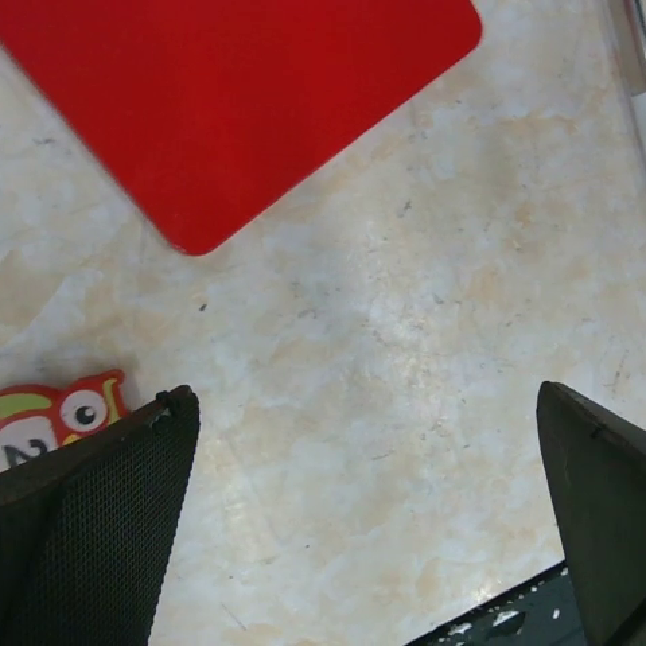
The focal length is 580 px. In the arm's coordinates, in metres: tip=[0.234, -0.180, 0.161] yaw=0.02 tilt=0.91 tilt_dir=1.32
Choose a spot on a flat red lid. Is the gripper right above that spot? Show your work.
Flat red lid: pixel (218, 96)
Going straight down, the gripper lands at: (271, 361)
Gap right in the picture ~ -0.027 m
Gap up in the picture ~ 0.125 m
Picture right, in the arm's axes = (cos(yaw), sin(yaw)) = (cos(0.02), sin(0.02)) = (1.000, 0.020)
Picture up, in the arm's axes = (-sin(yaw), cos(yaw)) = (-0.020, 1.000)
Move = gap right * picture right + gap up * picture up = -0.027 * (1.000, 0.020) + 0.125 * (-0.020, 1.000) = (-0.029, 0.124) m
New position = tip + move = (0.234, -0.180) + (-0.029, 0.124) = (0.205, -0.056) m
Length of the move = sqrt((-0.029)**2 + 0.124**2) = 0.127 m
Lined up (within 0.02 m)? 0.127 >= 0.02, so no
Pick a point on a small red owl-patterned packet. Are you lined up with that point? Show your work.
Small red owl-patterned packet: pixel (38, 420)
Going straight down, the gripper lands at: (271, 361)
Gap right in the picture ~ -0.100 m
Gap up in the picture ~ -0.022 m
Picture right, in the arm's axes = (cos(yaw), sin(yaw)) = (cos(0.02), sin(0.02)) = (1.000, 0.020)
Picture up, in the arm's axes = (-sin(yaw), cos(yaw)) = (-0.020, 1.000)
Move = gap right * picture right + gap up * picture up = -0.100 * (1.000, 0.020) + (-0.022) * (-0.020, 1.000) = (-0.100, -0.024) m
New position = tip + move = (0.234, -0.180) + (-0.100, -0.024) = (0.134, -0.204) m
Length of the move = sqrt((-0.100)**2 + (-0.024)**2) = 0.103 m
Lined up (within 0.02 m)? 0.103 >= 0.02, so no
